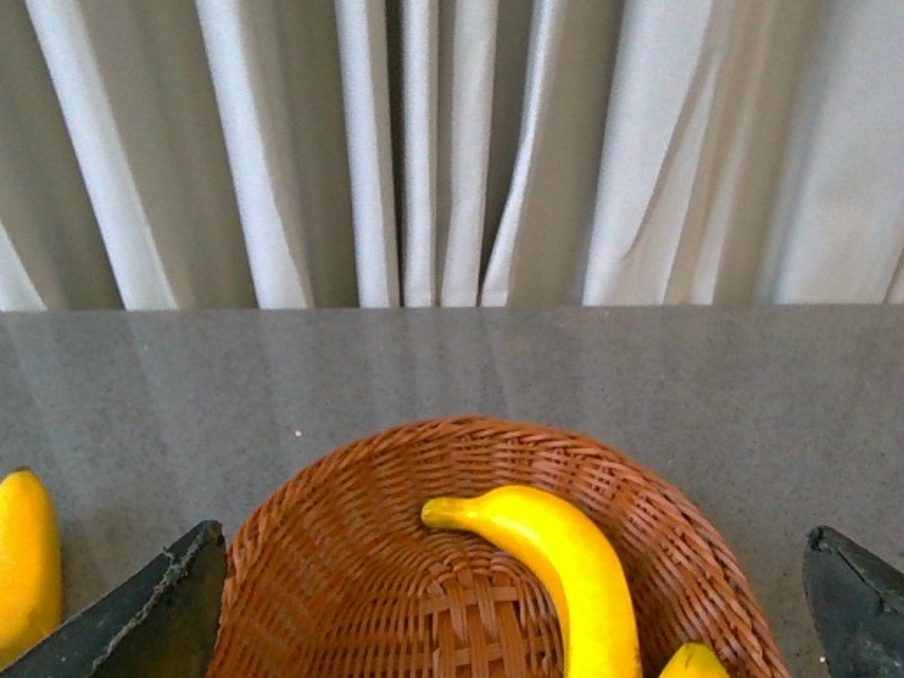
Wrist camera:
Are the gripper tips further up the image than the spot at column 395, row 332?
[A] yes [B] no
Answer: B
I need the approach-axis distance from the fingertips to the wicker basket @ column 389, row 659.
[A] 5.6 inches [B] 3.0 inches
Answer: A
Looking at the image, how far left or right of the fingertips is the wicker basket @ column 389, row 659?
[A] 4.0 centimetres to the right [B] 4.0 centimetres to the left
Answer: B
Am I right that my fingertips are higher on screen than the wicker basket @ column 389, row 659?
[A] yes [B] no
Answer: A
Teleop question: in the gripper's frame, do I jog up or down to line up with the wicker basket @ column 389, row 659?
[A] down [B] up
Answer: A
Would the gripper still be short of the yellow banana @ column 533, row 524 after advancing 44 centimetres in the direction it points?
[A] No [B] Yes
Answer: A
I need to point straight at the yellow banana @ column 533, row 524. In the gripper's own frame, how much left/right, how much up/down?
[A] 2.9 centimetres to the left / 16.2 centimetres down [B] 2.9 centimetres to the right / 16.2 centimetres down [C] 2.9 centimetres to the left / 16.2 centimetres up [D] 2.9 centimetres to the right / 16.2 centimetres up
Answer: B
